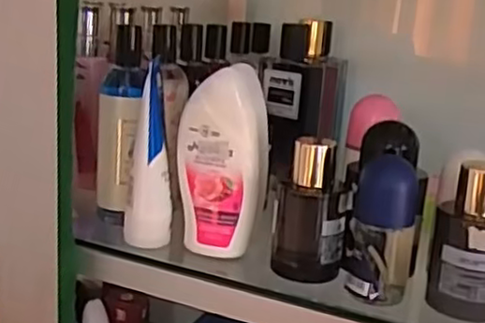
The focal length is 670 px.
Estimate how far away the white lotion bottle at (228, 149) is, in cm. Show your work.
Opposite edges: (222, 68), (222, 259)
Real span ≈ 13.1 cm
Apparent span = 259 - 68 = 191 px
Distance from the camera = focal length × real span / apparent span = 670 × 13.1 / 191 = 46.0 cm
